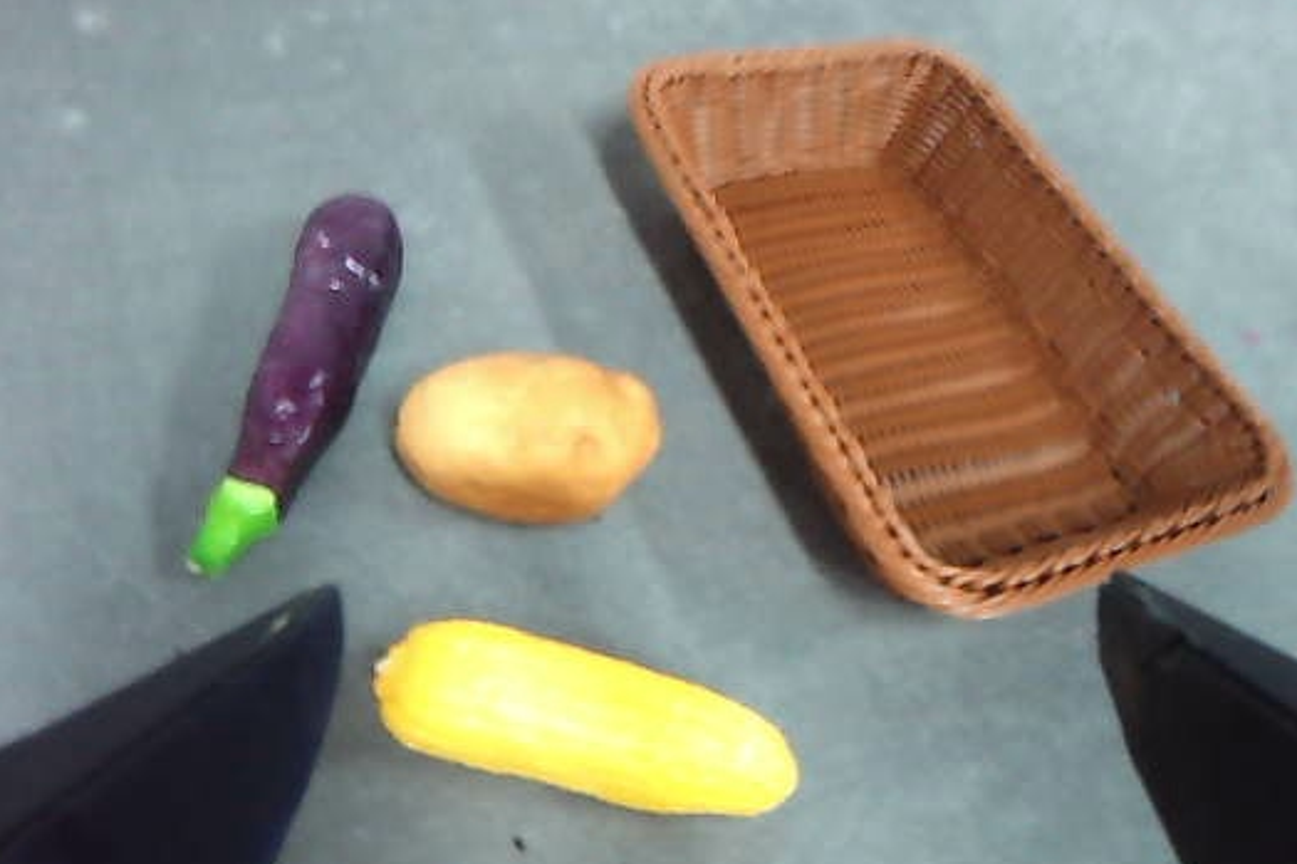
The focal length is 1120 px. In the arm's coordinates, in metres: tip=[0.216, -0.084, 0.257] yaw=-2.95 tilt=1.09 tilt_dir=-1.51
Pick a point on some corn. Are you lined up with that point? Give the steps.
Corn: at (476, 694)
Spot straight below the gripper: below the picture
Error right in the picture ≈ -0.027 m
Error up in the picture ≈ 0.087 m
Picture right, in the arm's axes = (cos(yaw), sin(yaw)) = (cos(-2.95), sin(-2.95)) = (-0.982, -0.190)
Picture up, in the arm's axes = (-sin(yaw), cos(yaw)) = (0.190, -0.982)
Move = error right × picture right + error up × picture up = -0.027 × (-0.982, -0.190) + 0.087 × (0.190, -0.982) = (0.043, -0.080) m
Goal = tip + move = (0.216, -0.084) + (0.043, -0.080) = (0.259, -0.164) m
Distance to move = √(0.043² + (-0.080)²) = 0.091 m
Lined up (within 0.02 m)? 0.091 ≥ 0.02, so no
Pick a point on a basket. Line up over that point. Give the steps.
Basket: at (1021, 429)
Spot straight below the gripper: below the picture
Error right in the picture ≈ 0.196 m
Error up in the picture ≈ 0.256 m
Picture right, in the arm's axes = (cos(yaw), sin(yaw)) = (cos(-2.95), sin(-2.95)) = (-0.982, -0.190)
Picture up, in the arm's axes = (-sin(yaw), cos(yaw)) = (0.190, -0.982)
Move = error right × picture right + error up × picture up = 0.196 × (-0.982, -0.190) + 0.256 × (0.190, -0.982) = (-0.144, -0.289) m
Goal = tip + move = (0.216, -0.084) + (-0.144, -0.289) = (0.072, -0.373) m
Distance to move = √((-0.144)² + (-0.289)²) = 0.323 m
Already lined up (within 0.02 m)? 0.323 ≥ 0.02, so no
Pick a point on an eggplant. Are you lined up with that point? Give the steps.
Eggplant: at (318, 350)
Spot straight below the gripper: below the picture
Error right in the picture ≈ -0.101 m
Error up in the picture ≈ 0.213 m
Picture right, in the arm's axes = (cos(yaw), sin(yaw)) = (cos(-2.95), sin(-2.95)) = (-0.982, -0.190)
Picture up, in the arm's axes = (-sin(yaw), cos(yaw)) = (0.190, -0.982)
Move = error right × picture right + error up × picture up = -0.101 × (-0.982, -0.190) + 0.213 × (0.190, -0.982) = (0.140, -0.190) m
Goal = tip + move = (0.216, -0.084) + (0.140, -0.190) = (0.356, -0.274) m
Distance to move = √(0.140² + (-0.190)²) = 0.236 m
Lined up (within 0.02 m)? 0.236 ≥ 0.02, so no
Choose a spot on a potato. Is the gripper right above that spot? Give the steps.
Potato: at (521, 436)
Spot straight below the gripper: below the picture
Error right in the picture ≈ -0.026 m
Error up in the picture ≈ 0.173 m
Picture right, in the arm's axes = (cos(yaw), sin(yaw)) = (cos(-2.95), sin(-2.95)) = (-0.982, -0.190)
Picture up, in the arm's axes = (-sin(yaw), cos(yaw)) = (0.190, -0.982)
Move = error right × picture right + error up × picture up = -0.026 × (-0.982, -0.190) + 0.173 × (0.190, -0.982) = (0.058, -0.165) m
Goal = tip + move = (0.216, -0.084) + (0.058, -0.165) = (0.274, -0.249) m
Distance to move = √(0.058² + (-0.165)²) = 0.175 m
Lined up (within 0.02 m)? 0.175 ≥ 0.02, so no
